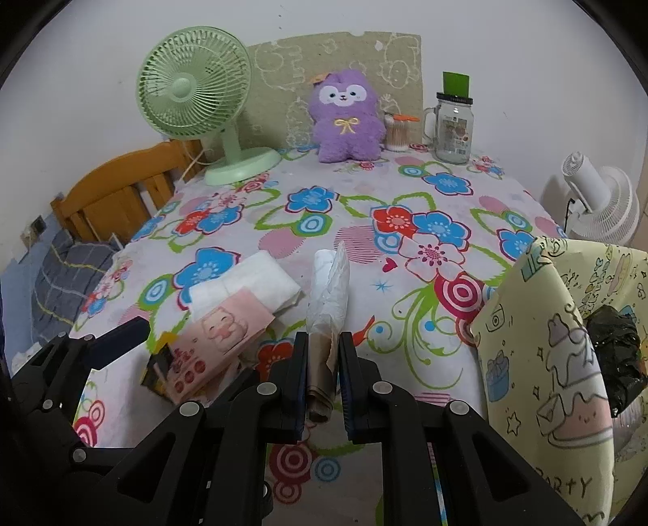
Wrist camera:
Estimate depth: the white wrapped roll at (330, 287).
A. 0.259 m B. 0.063 m C. 0.128 m
C
How far away from the viewer does the point at (279, 378) sit?
A. 0.242 m B. 0.088 m C. 0.146 m
B
Looking at this photo, is the point at (350, 182) or the point at (519, 149) farther from where the picture was taken?
A. the point at (519, 149) B. the point at (350, 182)
A
how about the point at (221, 271), is it farther than 0.6 m from the camera
A. No B. Yes
A
Compute the depth of the point at (471, 284) in camera coordinates.
A. 0.296 m B. 0.132 m C. 0.198 m
C
If you measured straight from the point at (530, 283) to the white wrapped roll at (330, 287) with a ruler, what would you get?
A. 0.066 m B. 0.103 m
B
is the camera less than 0.05 m away from the point at (334, 364)
A. Yes B. No
B
How far does the point at (530, 283) lie from the point of view of this shot?
A. 0.190 m B. 0.088 m
B
